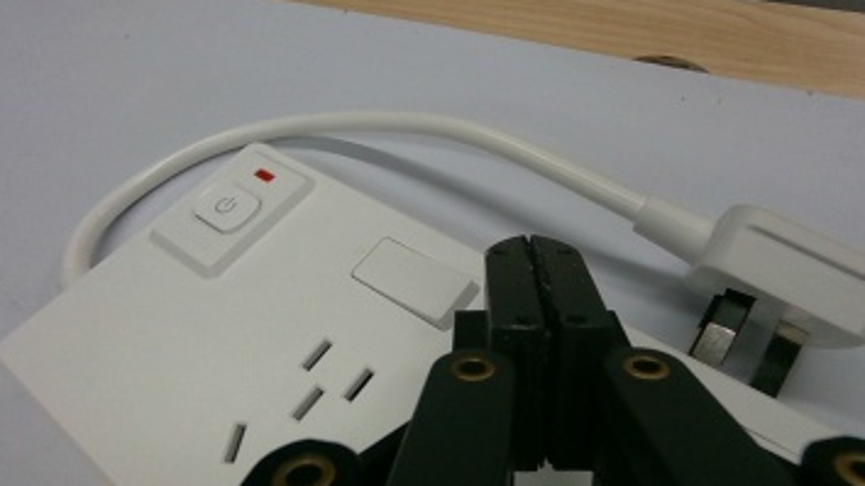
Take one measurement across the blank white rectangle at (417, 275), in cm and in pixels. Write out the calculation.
Actual span ≈ 1.3 cm
Endpoints: (401, 304), (428, 257)
Span in pixels = √((428 − 401)² + (304 − 257)²) = 54 px
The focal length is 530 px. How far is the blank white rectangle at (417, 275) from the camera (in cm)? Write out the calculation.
Distance = focal length × actual span ÷ span in pixels = 530 × 1.3 ÷ 54 = 12.8 cm
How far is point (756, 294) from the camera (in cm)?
11.3
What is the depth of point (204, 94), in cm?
22.2
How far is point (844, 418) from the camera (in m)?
0.123
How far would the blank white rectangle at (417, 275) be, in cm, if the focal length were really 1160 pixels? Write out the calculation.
Distance = focal length × actual span ÷ span in pixels = 1160 × 1.3 ÷ 54 = 27.9 cm
